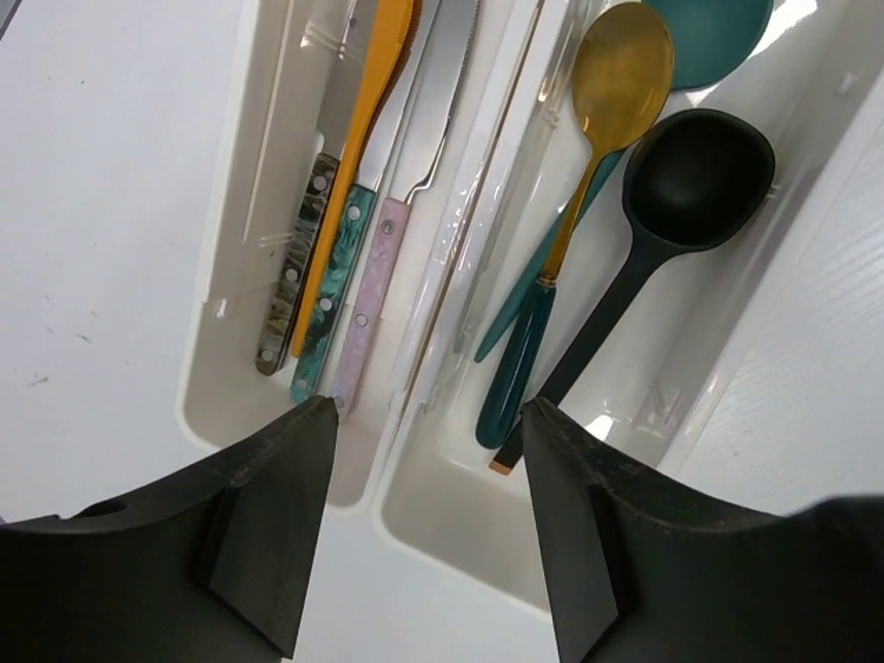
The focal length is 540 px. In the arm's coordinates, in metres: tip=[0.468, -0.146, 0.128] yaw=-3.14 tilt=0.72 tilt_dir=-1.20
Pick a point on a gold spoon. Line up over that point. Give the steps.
Gold spoon: pixel (622, 79)
Going straight down, the gripper lands at: (498, 327)
Offset right in the image ≈ 0.047 m
Offset up in the image ≈ 0.096 m
Image right, in the arm's axes = (cos(yaw), sin(yaw)) = (cos(-3.14), sin(-3.14)) = (-1.000, -0.002)
Image up, in the arm's axes = (-sin(yaw), cos(yaw)) = (0.002, -1.000)
Move = offset right × image right + offset up × image up = 0.047 × (-1.000, -0.002) + 0.096 × (0.002, -1.000) = (-0.047, -0.096) m
New position = tip + move = (0.468, -0.146) + (-0.047, -0.096) = (0.421, -0.242) m
Distance to move = √((-0.047)² + (-0.096)²) = 0.107 m
Lined up before the move (within 0.02 m)? 0.107 ≥ 0.02, so no
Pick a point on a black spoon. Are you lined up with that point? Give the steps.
Black spoon: pixel (700, 171)
Going straight down, the gripper lands at: (498, 327)
Offset right in the image ≈ 0.075 m
Offset up in the image ≈ 0.063 m
Image right, in the arm's axes = (cos(yaw), sin(yaw)) = (cos(-3.14), sin(-3.14)) = (-1.000, -0.002)
Image up, in the arm's axes = (-sin(yaw), cos(yaw)) = (0.002, -1.000)
Move = offset right × image right + offset up × image up = 0.075 × (-1.000, -0.002) + 0.063 × (0.002, -1.000) = (-0.075, -0.063) m
New position = tip + move = (0.468, -0.146) + (-0.075, -0.063) = (0.393, -0.209) m
Distance to move = √((-0.075)² + (-0.063)²) = 0.098 m
Lined up (within 0.02 m)? 0.098 ≥ 0.02, so no
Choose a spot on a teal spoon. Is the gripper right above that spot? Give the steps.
Teal spoon: pixel (716, 33)
Going straight down, the gripper lands at: (498, 327)
Offset right in the image ≈ 0.077 m
Offset up in the image ≈ 0.110 m
Image right, in the arm's axes = (cos(yaw), sin(yaw)) = (cos(-3.14), sin(-3.14)) = (-1.000, -0.002)
Image up, in the arm's axes = (-sin(yaw), cos(yaw)) = (0.002, -1.000)
Move = offset right × image right + offset up × image up = 0.077 × (-1.000, -0.002) + 0.110 × (0.002, -1.000) = (-0.077, -0.110) m
New position = tip + move = (0.468, -0.146) + (-0.077, -0.110) = (0.391, -0.256) m
Distance to move = √((-0.077)² + (-0.110)²) = 0.134 m
Lined up (within 0.02 m)? 0.134 ≥ 0.02, so no
